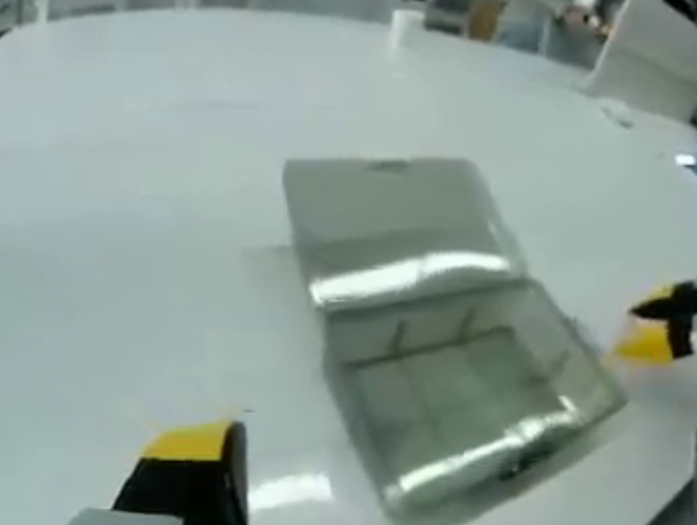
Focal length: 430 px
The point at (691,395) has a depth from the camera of 0.277 m.
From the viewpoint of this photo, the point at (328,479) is 0.215 m away.
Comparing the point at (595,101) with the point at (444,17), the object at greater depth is the point at (444,17).
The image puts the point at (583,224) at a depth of 0.457 m.
